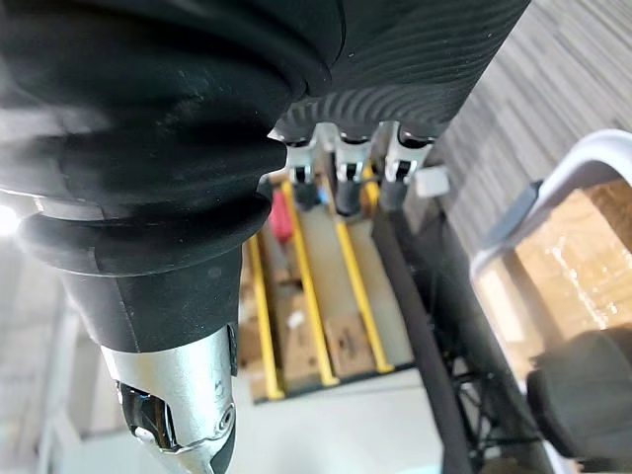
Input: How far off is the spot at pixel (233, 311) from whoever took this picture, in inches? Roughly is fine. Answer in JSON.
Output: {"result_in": 4}
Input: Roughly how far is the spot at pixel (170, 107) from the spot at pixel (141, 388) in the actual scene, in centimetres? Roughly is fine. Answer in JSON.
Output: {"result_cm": 8}
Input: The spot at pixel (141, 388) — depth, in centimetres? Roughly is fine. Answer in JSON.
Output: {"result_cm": 9}
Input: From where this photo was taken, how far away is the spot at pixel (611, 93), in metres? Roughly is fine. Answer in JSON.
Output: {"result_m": 0.64}
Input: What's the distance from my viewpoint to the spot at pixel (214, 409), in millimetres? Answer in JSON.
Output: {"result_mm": 100}
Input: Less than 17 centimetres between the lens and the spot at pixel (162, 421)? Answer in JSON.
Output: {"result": true}
